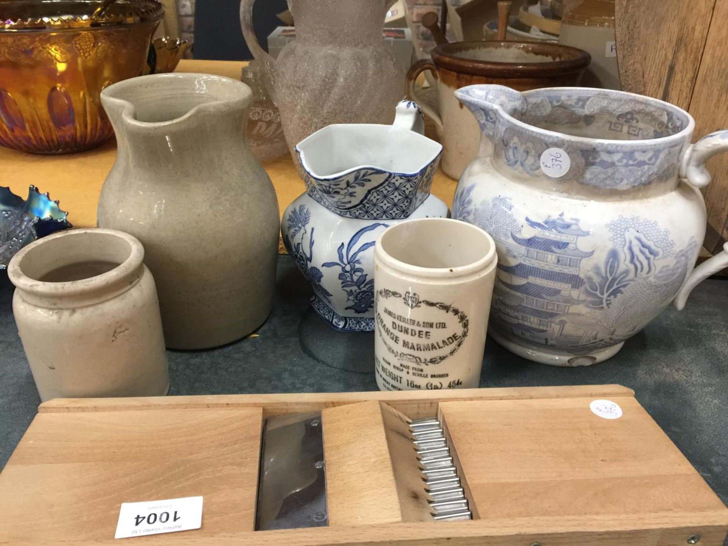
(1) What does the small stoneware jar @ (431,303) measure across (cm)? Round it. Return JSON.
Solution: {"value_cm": 8}
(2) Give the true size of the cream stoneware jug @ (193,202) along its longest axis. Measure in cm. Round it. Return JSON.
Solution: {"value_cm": 19}
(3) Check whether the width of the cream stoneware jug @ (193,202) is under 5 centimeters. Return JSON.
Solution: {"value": false}
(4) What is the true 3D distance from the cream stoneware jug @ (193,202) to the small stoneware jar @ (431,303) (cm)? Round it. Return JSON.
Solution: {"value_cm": 18}
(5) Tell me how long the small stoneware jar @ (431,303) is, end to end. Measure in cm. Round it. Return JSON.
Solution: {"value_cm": 11}
